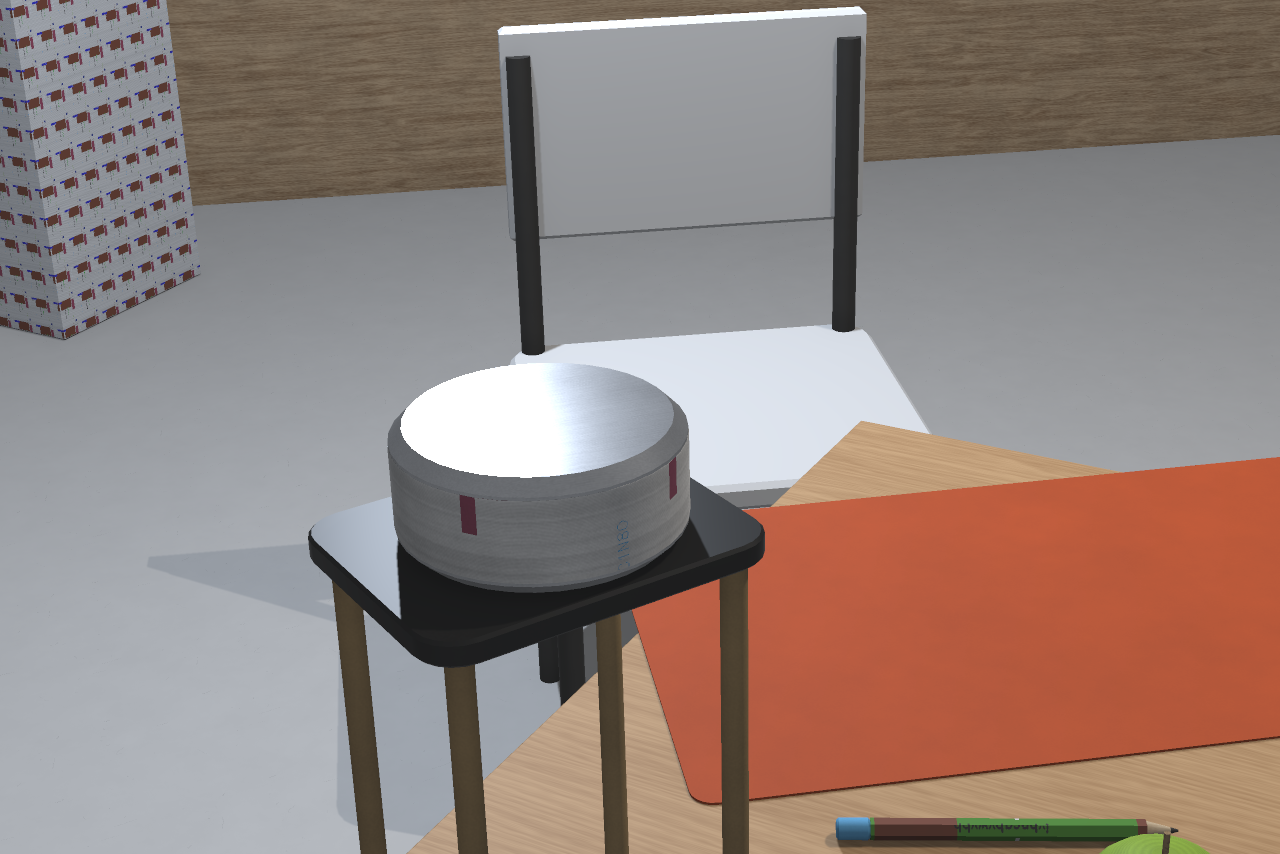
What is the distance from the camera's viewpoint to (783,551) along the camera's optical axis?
1096mm

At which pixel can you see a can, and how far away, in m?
(540, 476), 0.524 m

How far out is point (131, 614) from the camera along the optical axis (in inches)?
108.35

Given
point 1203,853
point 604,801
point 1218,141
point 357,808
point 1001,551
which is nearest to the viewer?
point 357,808

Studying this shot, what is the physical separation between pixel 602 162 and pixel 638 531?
5.865ft

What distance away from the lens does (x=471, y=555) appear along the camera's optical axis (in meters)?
0.533

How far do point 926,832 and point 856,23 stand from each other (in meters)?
1.551

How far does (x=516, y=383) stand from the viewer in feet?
1.903

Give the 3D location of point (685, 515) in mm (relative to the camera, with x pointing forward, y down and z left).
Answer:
(559, 25, -13)

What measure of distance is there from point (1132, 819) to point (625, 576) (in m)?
0.398

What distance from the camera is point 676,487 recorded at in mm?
548

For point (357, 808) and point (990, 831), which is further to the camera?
point (990, 831)

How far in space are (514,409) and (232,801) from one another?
1892 mm

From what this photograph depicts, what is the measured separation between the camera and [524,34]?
2219mm

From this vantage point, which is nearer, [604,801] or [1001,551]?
[604,801]

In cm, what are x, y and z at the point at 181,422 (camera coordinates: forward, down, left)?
(333.1, -0.8, 77.0)

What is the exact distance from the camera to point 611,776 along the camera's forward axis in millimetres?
669

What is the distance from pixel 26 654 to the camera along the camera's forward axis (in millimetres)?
2662
